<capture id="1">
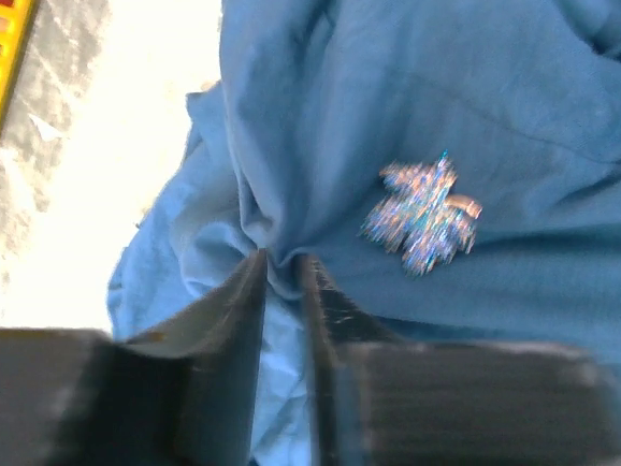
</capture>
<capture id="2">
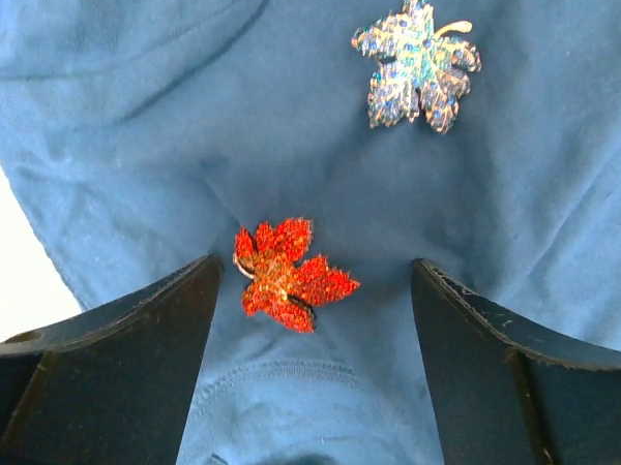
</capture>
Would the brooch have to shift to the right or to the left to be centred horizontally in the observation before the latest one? left
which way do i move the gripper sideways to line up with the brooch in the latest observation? right
